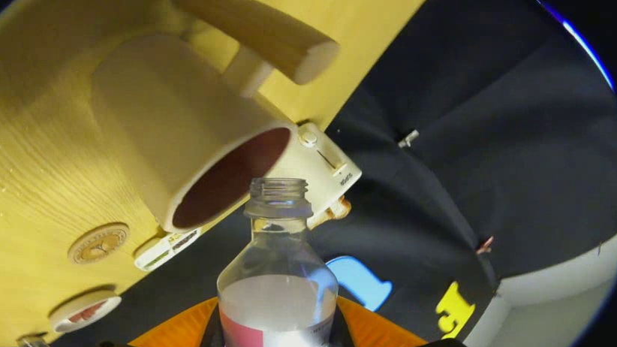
1. Need the farther of the spot at pixel <385, 266> and the spot at pixel <455, 167> from the camera.
It's the spot at pixel <455, 167>.
2. Can you tell if the spot at pixel <290, 318> is more than 20 centimetres away from the camera? True or false?
False
3. Need depth of the spot at pixel <387, 60> from the camera.
Somewhere near 94.0 centimetres.
4. Distance of the spot at pixel <455, 167> relative to the spot at pixel <385, 266>?
~64.0 centimetres
5. 200 centimetres: is the spot at pixel <384, 67> farther than that from the camera? True or false?
False
6. Estimate the distance between the camera and the spot at pixel <130, 41>.
The camera is 8.7 centimetres from the spot at pixel <130, 41>.
7. Determine the distance from the spot at pixel <120, 287> to the spot at pixel <290, 318>.
Somewhere around 48.3 centimetres.
